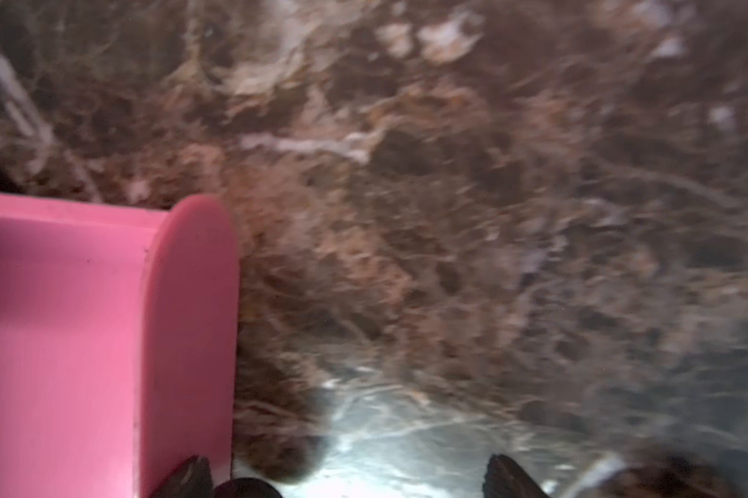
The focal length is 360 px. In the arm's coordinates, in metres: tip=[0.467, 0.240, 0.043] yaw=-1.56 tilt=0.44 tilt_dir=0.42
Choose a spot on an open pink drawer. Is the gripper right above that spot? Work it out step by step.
Open pink drawer: at (2, 354)
Where the gripper would land: (360, 425)
Gap right in the image ≈ -0.122 m
Gap up in the image ≈ 0.019 m
Image right, in the arm's axes = (cos(yaw), sin(yaw)) = (cos(-1.56), sin(-1.56)) = (0.011, -1.000)
Image up, in the arm's axes = (-sin(yaw), cos(yaw)) = (1.000, 0.011)
Move = gap right × image right + gap up × image up = -0.122 × (0.011, -1.000) + 0.019 × (1.000, 0.011) = (0.018, 0.122) m
New position = tip + move = (0.467, 0.240) + (0.018, 0.122) = (0.485, 0.362) m
Distance to move = √(0.018² + 0.122²) = 0.123 m
Lined up (within 0.02 m)? 0.123 ≥ 0.02, so no
